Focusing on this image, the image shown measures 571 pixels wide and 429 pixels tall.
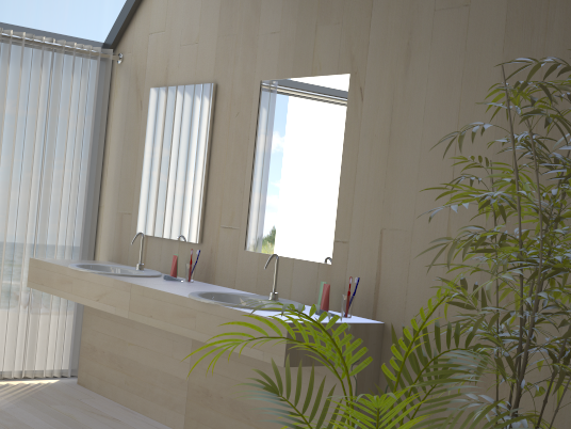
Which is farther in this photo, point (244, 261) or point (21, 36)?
point (21, 36)

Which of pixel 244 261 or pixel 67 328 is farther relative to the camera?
pixel 67 328

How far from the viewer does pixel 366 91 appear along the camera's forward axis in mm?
4200

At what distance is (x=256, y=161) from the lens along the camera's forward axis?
4783 mm

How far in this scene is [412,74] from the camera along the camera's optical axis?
4.00 m

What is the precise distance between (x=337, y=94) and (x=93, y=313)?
2262 mm

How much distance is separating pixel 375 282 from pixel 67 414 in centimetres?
196

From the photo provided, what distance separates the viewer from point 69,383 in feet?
19.0

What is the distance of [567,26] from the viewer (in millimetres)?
3446

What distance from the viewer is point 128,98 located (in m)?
5.81

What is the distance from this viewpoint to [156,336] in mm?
5131

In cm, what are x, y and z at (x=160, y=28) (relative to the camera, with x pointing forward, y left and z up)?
(558, 75, 111)

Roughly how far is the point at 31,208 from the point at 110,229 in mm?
520

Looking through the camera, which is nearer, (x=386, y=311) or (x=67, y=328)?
(x=386, y=311)

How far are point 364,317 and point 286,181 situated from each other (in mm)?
840

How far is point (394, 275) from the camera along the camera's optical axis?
3997 mm

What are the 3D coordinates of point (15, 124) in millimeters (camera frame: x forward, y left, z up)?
(5477, 1598, 534)

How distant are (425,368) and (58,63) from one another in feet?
12.7

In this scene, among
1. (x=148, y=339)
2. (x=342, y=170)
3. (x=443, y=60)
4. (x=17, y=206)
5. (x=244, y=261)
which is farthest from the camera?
(x=17, y=206)

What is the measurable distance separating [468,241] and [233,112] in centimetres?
254

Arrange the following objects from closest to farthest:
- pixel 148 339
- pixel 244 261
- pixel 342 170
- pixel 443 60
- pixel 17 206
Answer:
pixel 443 60, pixel 342 170, pixel 244 261, pixel 148 339, pixel 17 206

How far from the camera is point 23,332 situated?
18.4 ft

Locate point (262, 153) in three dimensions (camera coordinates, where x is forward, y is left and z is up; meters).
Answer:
(4.75, 0.12, 0.31)
